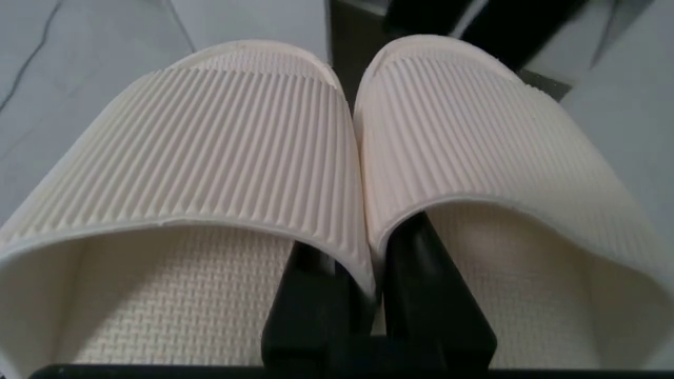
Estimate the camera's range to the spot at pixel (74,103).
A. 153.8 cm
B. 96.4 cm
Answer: B. 96.4 cm
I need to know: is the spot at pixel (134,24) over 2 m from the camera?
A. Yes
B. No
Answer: B. No
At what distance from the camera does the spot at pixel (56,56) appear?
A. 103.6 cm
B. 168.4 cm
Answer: A. 103.6 cm
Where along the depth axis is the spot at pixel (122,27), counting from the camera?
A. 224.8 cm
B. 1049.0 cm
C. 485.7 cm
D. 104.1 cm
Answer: D. 104.1 cm
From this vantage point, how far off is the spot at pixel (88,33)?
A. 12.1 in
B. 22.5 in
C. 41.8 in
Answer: C. 41.8 in
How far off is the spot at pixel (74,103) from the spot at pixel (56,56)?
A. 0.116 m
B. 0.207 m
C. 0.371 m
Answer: B. 0.207 m
